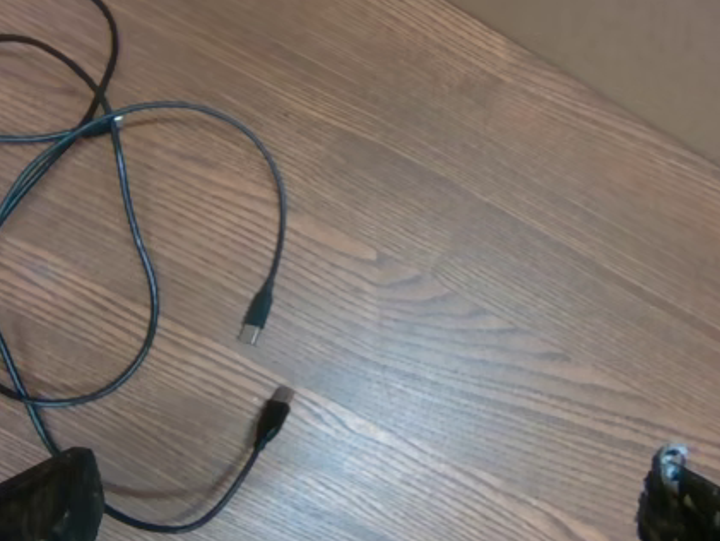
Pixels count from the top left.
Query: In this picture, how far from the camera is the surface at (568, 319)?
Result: Along the camera's viewing axis, the surface at (568, 319) is 473 mm out.
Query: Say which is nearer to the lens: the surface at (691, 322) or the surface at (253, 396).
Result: Between the surface at (691, 322) and the surface at (253, 396), the lens is nearest to the surface at (253, 396).
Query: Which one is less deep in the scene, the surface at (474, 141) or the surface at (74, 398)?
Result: Looking at the surface at (474, 141) and the surface at (74, 398), what sits nearer the lens is the surface at (74, 398).
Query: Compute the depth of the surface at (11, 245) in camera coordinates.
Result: Looking through the camera, the surface at (11, 245) is about 398 mm away.
